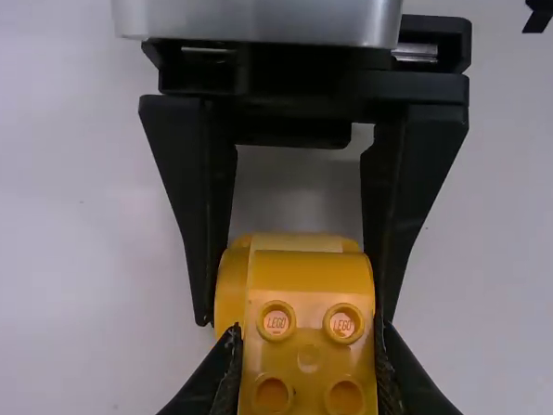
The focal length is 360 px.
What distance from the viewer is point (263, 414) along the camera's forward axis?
83mm

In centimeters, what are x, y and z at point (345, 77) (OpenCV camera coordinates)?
(2.1, -3.9, 10.7)

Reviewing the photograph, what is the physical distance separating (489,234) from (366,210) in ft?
0.22

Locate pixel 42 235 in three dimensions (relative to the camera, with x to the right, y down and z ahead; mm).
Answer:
(-107, 13, 168)

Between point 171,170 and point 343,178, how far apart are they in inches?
3.60

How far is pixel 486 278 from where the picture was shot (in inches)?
6.20

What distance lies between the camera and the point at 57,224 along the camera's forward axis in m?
0.17

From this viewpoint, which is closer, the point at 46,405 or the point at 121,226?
the point at 46,405

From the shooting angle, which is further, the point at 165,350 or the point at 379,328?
the point at 165,350

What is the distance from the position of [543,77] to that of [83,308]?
273 millimetres

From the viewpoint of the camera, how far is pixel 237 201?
175mm

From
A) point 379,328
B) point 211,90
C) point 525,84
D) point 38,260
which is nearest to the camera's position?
point 379,328

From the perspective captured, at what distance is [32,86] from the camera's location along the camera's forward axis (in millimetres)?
205

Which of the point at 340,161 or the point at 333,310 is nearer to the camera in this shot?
the point at 333,310

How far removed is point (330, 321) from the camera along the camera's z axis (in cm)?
9.2

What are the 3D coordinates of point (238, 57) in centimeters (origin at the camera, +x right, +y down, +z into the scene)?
(-1.1, -4.5, 11.1)

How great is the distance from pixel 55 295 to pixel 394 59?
162 millimetres

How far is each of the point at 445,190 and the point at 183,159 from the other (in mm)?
129

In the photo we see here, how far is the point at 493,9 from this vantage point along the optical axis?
0.23 meters

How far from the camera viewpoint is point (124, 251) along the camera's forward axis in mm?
165

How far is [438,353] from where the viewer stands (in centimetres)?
14.5

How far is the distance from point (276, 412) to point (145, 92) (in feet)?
0.59

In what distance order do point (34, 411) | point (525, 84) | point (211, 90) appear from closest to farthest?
point (211, 90) < point (34, 411) < point (525, 84)
